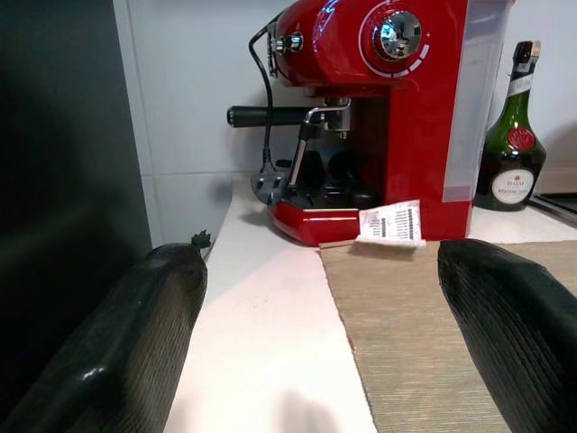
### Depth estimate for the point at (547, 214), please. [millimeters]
approximately 542 millimeters

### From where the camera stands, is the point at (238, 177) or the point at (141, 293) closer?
the point at (141, 293)

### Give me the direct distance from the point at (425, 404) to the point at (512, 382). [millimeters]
approximately 166 millimeters

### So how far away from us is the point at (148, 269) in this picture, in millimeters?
approximately 75 millimeters

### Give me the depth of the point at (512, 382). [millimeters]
approximately 70 millimeters

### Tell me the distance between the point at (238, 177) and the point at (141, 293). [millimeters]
approximately 579 millimeters

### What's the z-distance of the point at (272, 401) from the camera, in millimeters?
approximately 215 millimeters

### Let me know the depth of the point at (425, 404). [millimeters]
approximately 212 millimeters

